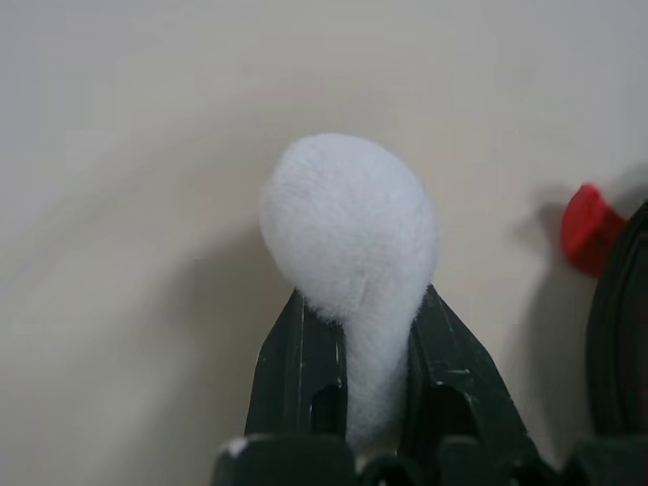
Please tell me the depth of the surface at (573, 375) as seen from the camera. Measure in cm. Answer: 11.8 cm
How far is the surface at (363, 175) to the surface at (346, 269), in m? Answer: 0.017 m
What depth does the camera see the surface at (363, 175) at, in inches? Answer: 2.8 in
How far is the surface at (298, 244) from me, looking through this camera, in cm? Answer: 6.8 cm
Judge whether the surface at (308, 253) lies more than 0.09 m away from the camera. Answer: nope
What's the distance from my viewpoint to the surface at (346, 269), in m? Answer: 0.067 m
